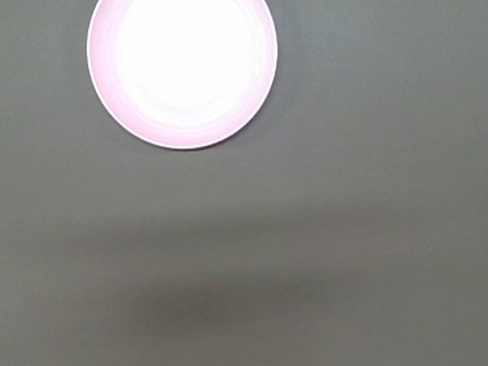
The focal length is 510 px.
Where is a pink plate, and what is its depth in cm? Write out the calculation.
Location: (182, 42)
Endpoints: (87, 49), (276, 49)
Apparent size = 276 − 87 = 189 px
Physical size ≈ 19.6 cm
Depth = focal length × physical size ÷ apparent size = 510 × 19.6 ÷ 189 = 52.9 cm
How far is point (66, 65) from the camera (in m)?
0.552
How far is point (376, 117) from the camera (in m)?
0.554
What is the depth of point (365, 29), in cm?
53.6
